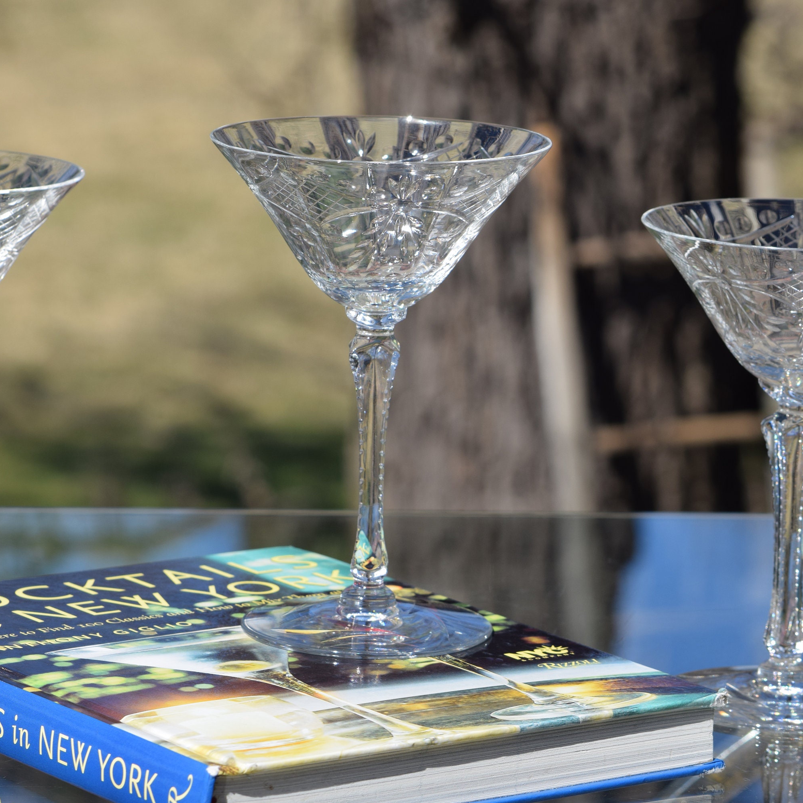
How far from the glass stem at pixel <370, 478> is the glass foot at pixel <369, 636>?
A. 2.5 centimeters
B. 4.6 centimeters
B
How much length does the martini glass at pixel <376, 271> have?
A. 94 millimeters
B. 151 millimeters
B
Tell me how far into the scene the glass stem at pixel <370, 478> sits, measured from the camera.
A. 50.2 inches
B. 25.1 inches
B
